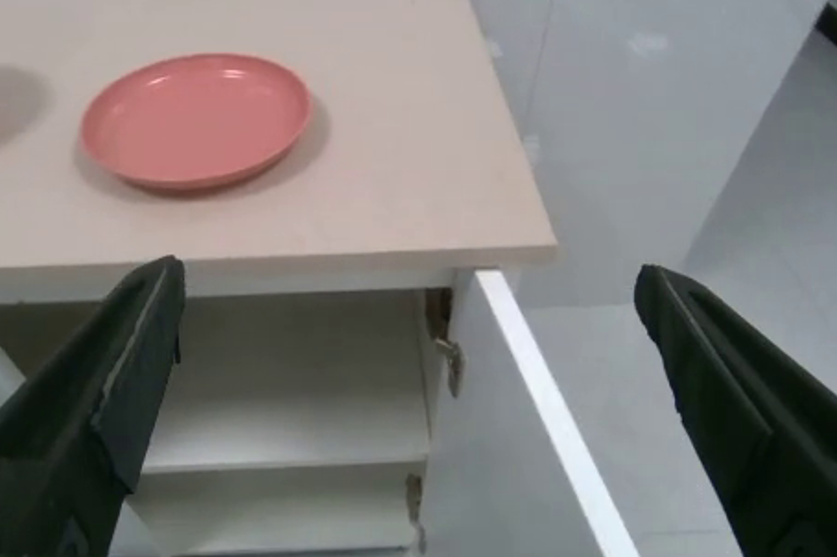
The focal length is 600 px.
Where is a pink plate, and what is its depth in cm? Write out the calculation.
Location: (198, 120)
Edges: (82, 124), (306, 124)
Span in pixels = 306 − 82 = 224 px
Actual span ≈ 16.4 cm
Depth = focal length × actual span ÷ span in pixels = 600 × 16.4 ÷ 224 = 43.9 cm
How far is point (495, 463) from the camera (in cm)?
43.6
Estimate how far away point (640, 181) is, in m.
1.17
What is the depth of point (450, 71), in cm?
50.6
